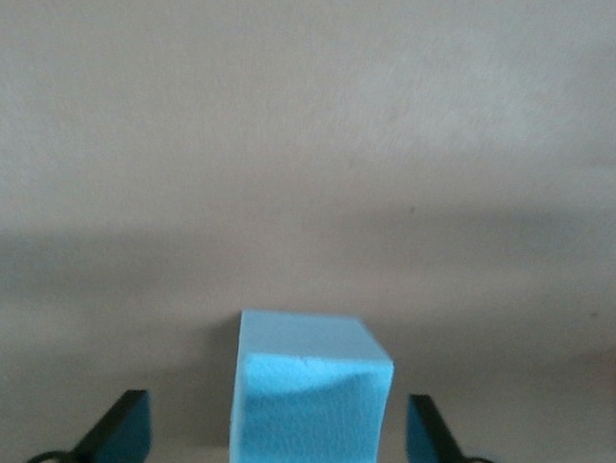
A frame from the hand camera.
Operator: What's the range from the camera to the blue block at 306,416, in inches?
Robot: Approximately 5.9 inches.
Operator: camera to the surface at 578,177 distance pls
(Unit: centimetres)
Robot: 22.8 centimetres or so.
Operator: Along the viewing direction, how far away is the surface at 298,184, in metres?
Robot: The depth is 0.209 metres.
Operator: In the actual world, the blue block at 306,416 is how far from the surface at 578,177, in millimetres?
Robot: Best guess: 181 millimetres.
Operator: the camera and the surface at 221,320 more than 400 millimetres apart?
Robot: no
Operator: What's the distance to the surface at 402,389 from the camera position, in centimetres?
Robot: It's roughly 22.7 centimetres from the lens.
